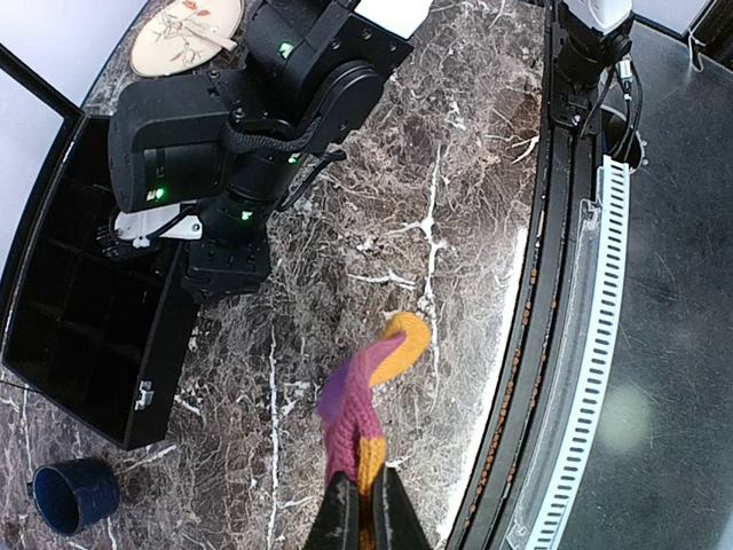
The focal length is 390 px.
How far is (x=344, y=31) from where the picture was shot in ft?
0.516

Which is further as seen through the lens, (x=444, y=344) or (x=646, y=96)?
(x=646, y=96)

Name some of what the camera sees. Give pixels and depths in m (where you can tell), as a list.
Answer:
- dark blue cup [72, 496]
- sock [353, 403]: 0.093 m
- open black divided box [80, 311]: 0.382 m

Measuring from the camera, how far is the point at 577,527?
0.328 metres

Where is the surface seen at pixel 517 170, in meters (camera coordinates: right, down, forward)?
(0.186, -0.123, 0.420)

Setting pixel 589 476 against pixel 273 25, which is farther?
pixel 589 476

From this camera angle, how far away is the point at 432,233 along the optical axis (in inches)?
16.33

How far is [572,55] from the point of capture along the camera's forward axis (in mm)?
385

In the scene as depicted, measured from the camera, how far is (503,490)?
354mm

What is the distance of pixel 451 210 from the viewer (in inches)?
16.44

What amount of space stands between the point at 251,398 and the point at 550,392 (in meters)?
0.317

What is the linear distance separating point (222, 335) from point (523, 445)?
13.64 inches

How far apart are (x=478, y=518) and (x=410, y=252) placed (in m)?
0.297

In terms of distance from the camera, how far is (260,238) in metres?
0.306

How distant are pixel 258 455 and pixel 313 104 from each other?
35.2 centimetres

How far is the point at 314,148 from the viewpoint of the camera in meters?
0.201

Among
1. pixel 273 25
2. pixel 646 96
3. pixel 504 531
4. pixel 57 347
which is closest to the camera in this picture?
pixel 273 25

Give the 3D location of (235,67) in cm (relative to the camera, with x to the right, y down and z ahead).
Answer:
(-17.4, -29.9, 48.9)
